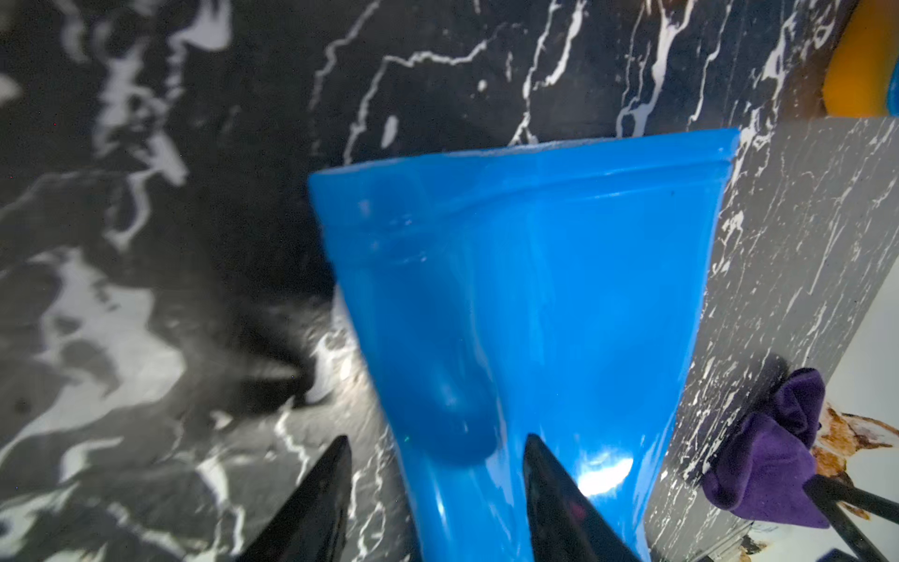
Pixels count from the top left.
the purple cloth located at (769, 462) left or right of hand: right
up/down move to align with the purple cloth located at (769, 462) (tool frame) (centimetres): 22.6 down
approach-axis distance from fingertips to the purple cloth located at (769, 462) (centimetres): 14.9
